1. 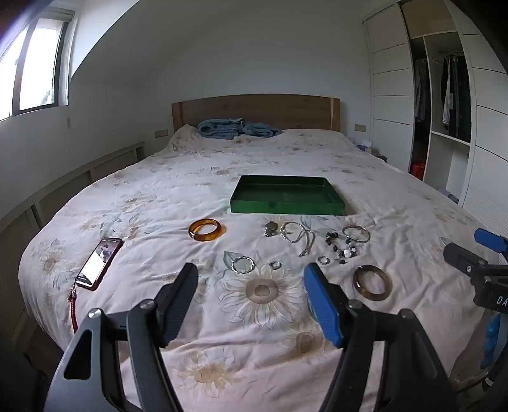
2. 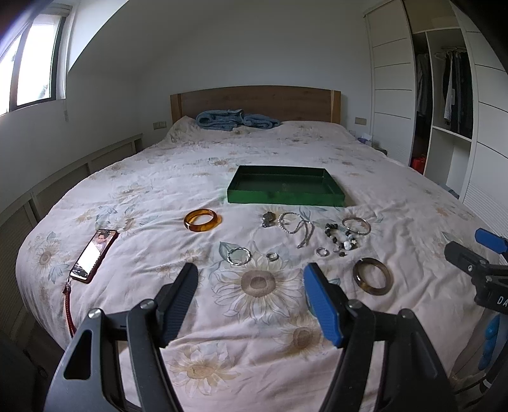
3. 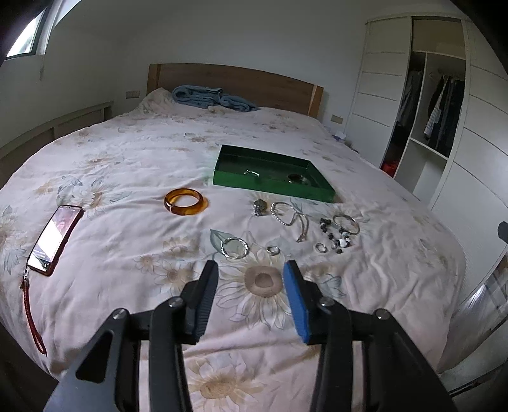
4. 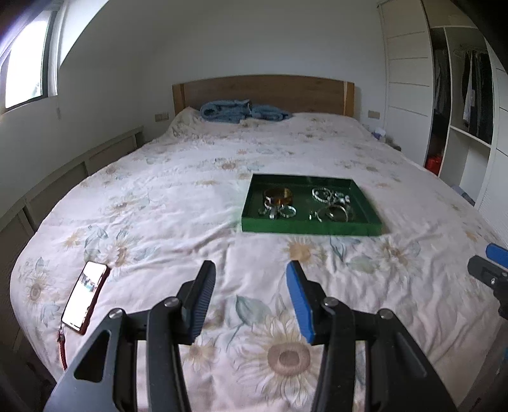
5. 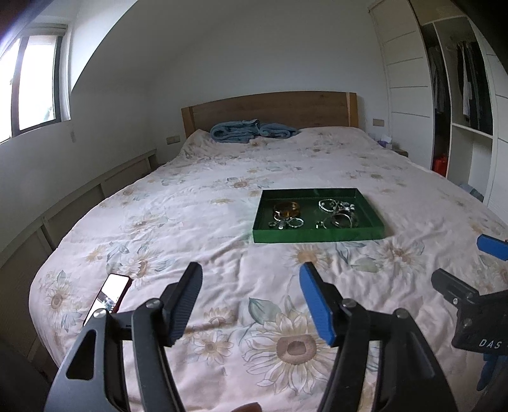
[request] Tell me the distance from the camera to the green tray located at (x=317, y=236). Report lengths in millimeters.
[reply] 393 millimetres
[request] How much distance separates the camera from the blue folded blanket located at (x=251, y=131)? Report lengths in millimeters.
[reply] 1561 millimetres
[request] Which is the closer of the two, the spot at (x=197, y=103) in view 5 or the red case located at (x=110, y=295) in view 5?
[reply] The red case located at (x=110, y=295) in view 5
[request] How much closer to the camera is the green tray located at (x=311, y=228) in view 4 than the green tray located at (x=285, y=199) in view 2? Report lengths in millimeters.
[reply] 104 millimetres
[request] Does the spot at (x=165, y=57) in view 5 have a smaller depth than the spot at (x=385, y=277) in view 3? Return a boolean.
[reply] False
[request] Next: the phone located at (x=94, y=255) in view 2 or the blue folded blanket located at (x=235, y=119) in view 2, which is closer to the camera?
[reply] The phone
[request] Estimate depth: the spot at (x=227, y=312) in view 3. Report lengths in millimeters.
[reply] 206 millimetres
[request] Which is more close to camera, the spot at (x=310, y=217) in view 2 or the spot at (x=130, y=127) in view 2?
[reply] The spot at (x=310, y=217) in view 2
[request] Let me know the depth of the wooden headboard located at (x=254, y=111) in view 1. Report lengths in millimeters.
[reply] 1851 millimetres
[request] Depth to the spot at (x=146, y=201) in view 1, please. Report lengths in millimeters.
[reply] 591 millimetres
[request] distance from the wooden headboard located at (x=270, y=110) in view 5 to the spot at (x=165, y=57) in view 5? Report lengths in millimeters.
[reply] 1410 millimetres
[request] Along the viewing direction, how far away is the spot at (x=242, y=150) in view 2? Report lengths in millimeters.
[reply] 1024 millimetres
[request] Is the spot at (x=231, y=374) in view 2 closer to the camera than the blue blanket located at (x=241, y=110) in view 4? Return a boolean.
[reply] True
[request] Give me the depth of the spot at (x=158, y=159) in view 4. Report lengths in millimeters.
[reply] 868 millimetres
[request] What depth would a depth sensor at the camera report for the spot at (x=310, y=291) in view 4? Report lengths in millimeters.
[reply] 85 millimetres
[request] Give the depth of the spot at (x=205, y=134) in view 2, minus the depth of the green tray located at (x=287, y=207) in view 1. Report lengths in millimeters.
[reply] 1056 millimetres
